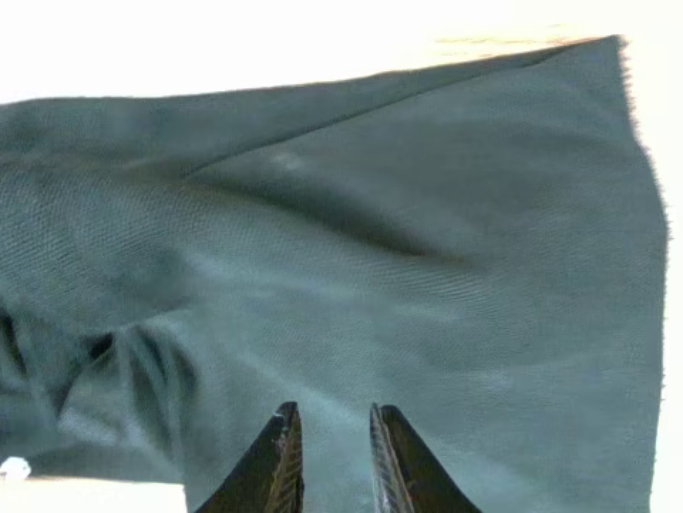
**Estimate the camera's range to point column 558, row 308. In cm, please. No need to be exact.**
I'd estimate 15 centimetres.

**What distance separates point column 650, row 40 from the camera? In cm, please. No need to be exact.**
Close to 13 centimetres.

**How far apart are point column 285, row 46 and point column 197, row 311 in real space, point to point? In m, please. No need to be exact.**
Best guess: 0.10 metres.

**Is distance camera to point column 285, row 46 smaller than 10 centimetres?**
no

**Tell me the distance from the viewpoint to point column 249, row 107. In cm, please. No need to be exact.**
Depth: 16 centimetres.

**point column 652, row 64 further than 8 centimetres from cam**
yes

